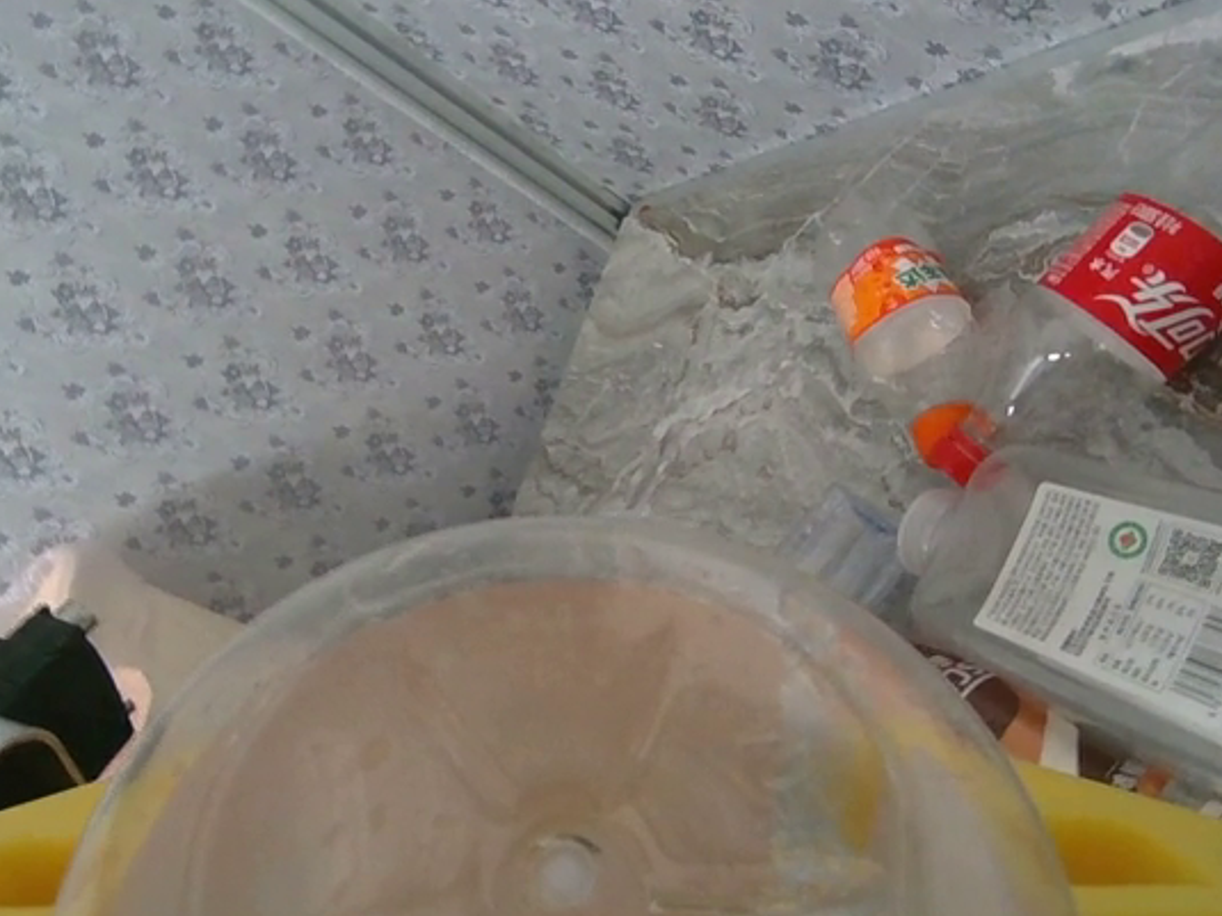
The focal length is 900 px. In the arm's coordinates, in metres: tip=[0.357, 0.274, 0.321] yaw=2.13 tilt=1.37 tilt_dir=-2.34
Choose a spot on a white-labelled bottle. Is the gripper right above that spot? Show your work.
White-labelled bottle: pixel (1104, 585)
Spot straight below the gripper: right of the picture
Offset right in the picture ≈ 0.000 m
Offset up in the picture ≈ 0.138 m
Picture right, in the arm's axes = (cos(yaw), sin(yaw)) = (cos(2.13), sin(2.13)) = (-0.531, 0.848)
Picture up, in the arm's axes = (-sin(yaw), cos(yaw)) = (-0.848, -0.531)
Move = offset right × picture right + offset up × picture up = 0.000 × (-0.531, 0.848) + 0.138 × (-0.848, -0.531) = (-0.117, -0.073) m
New position = tip + move = (0.357, 0.274) + (-0.117, -0.073) = (0.240, 0.201) m
Length of the move = √((-0.117)² + (-0.073)²) = 0.138 m
Lined up (within 0.02 m)? 0.138 ≥ 0.02, so no
